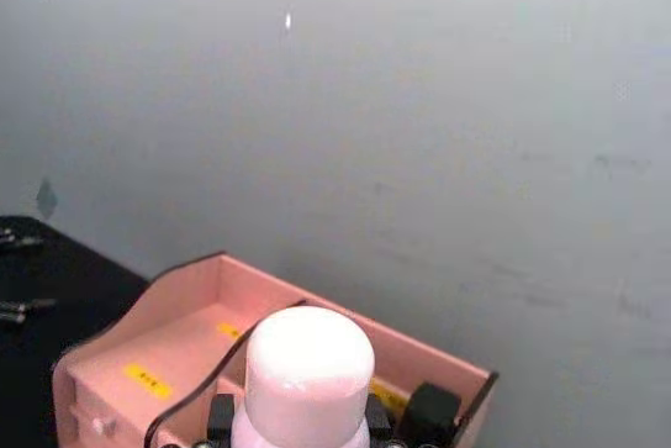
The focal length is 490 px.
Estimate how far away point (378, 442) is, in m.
0.143
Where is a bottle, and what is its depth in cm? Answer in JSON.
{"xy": [299, 425], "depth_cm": 11.9}
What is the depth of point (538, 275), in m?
0.401
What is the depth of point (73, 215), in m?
0.814
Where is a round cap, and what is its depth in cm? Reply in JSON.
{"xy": [310, 358], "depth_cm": 11.7}
